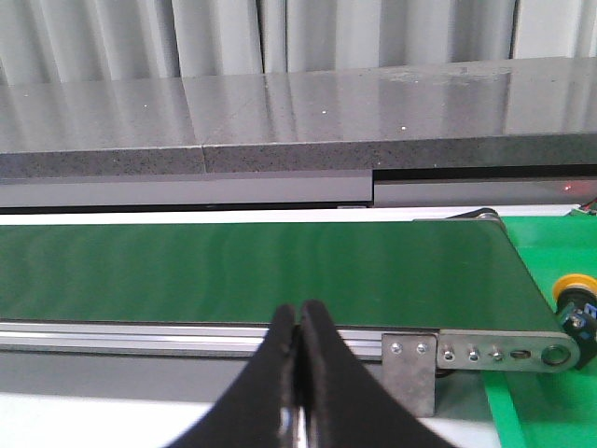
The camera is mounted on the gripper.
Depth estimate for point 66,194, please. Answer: 66.4 centimeters.
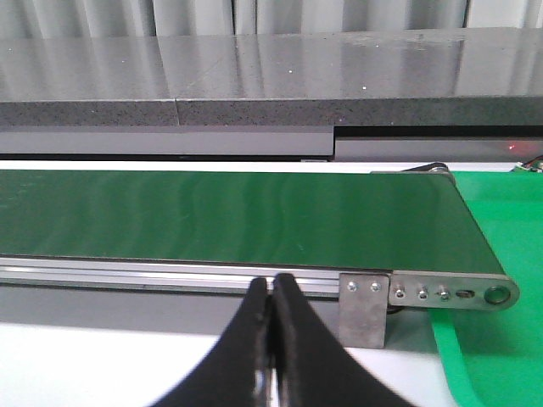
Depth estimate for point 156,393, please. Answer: 29.1 centimeters.
